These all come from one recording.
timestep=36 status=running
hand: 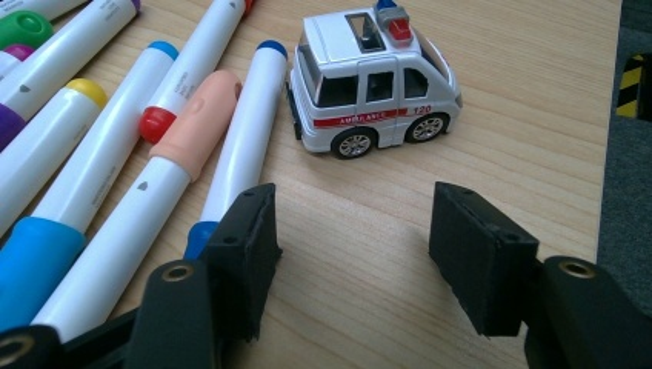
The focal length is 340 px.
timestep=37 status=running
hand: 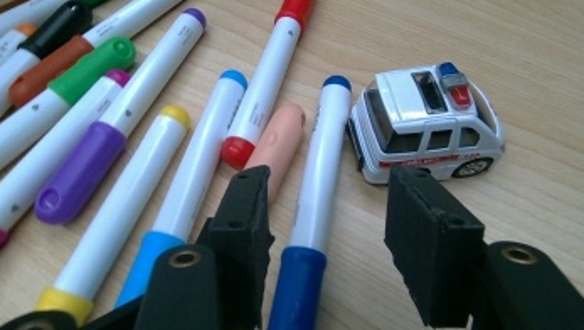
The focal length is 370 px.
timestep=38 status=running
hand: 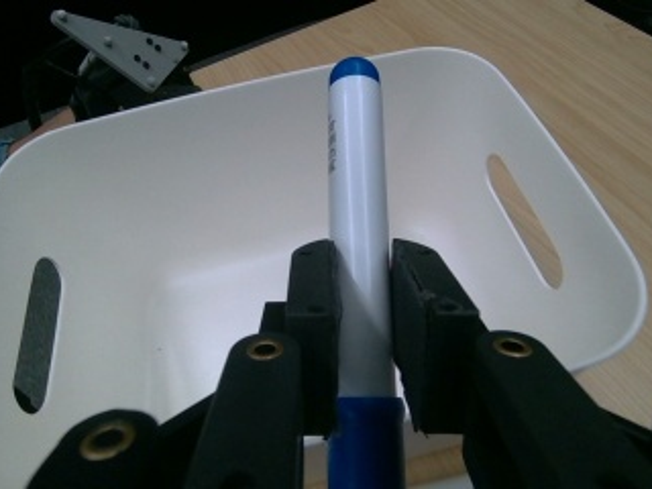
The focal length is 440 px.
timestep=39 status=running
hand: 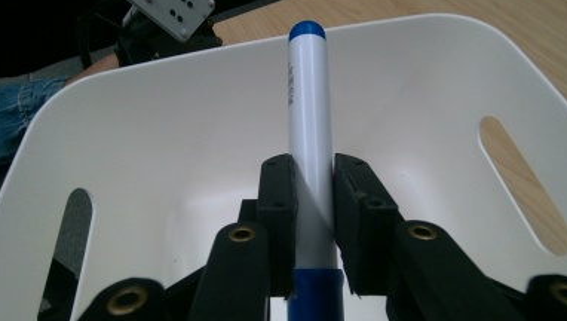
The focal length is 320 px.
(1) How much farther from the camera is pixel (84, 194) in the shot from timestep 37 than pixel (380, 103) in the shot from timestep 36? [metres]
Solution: 0.045
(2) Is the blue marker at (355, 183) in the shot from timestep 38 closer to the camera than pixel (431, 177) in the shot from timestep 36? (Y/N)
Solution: Y
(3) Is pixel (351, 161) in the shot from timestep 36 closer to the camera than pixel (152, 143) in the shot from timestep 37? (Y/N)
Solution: Y
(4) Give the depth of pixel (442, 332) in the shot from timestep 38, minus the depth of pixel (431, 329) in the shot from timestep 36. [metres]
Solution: -0.026
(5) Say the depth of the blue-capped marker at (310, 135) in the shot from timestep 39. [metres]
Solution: 0.092
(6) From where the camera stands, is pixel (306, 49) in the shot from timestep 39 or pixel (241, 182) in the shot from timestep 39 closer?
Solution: pixel (306, 49) in the shot from timestep 39
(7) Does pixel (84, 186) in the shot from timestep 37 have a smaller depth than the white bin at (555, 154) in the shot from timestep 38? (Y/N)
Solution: Y
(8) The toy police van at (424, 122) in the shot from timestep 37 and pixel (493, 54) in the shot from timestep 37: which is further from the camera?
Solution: pixel (493, 54) in the shot from timestep 37
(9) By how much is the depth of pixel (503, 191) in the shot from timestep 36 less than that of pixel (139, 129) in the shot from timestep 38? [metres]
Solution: 0.122
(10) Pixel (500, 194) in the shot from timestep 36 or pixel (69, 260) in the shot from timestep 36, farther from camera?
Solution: pixel (500, 194) in the shot from timestep 36
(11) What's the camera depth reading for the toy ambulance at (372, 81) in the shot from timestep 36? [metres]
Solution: 0.105
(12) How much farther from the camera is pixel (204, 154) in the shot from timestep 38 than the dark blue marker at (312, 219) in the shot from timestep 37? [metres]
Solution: 0.123
